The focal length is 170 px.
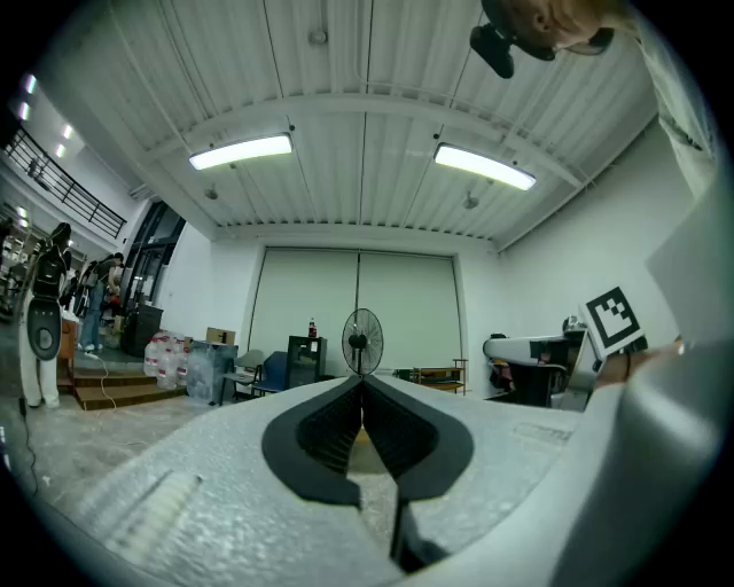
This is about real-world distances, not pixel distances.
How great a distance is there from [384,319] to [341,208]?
186.5 cm

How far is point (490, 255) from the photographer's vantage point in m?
2.95

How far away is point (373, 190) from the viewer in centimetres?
213.5

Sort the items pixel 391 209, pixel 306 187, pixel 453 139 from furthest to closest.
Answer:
pixel 391 209
pixel 306 187
pixel 453 139

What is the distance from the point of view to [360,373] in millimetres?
1941

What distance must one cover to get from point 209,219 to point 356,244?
2.84 meters

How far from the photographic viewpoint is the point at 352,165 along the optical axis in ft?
5.73

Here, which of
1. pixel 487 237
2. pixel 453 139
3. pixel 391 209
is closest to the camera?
pixel 453 139

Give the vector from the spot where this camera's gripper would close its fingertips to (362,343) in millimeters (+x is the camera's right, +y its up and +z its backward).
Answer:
(-3, -569, -1902)

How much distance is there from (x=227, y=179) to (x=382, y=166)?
205.9 cm

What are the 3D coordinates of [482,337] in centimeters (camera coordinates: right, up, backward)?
(197.6, -76.8, -248.0)

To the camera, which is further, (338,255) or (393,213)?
(338,255)

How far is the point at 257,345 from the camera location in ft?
8.21

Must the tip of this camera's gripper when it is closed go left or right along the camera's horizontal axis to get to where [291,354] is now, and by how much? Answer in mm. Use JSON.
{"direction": "left", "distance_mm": 804}

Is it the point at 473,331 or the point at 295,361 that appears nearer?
the point at 295,361

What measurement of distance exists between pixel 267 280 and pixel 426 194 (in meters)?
2.86

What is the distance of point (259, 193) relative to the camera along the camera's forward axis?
2091 millimetres

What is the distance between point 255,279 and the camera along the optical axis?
2.70m

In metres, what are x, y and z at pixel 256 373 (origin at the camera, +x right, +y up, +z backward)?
(-1.330, -1.030, -1.856)

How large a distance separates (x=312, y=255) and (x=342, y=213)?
90.0 cm

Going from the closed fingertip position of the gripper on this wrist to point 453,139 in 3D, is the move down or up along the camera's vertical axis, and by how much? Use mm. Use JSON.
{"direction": "up", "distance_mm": 1572}

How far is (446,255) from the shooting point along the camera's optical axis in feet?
10.06

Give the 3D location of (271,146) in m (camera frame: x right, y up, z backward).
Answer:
(-0.801, 1.278, -1.149)

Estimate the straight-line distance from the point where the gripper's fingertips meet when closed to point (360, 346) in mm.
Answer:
1990

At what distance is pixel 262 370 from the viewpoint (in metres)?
2.06

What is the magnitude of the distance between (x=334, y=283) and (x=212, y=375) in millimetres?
2208

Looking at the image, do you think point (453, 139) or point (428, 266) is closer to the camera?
point (453, 139)
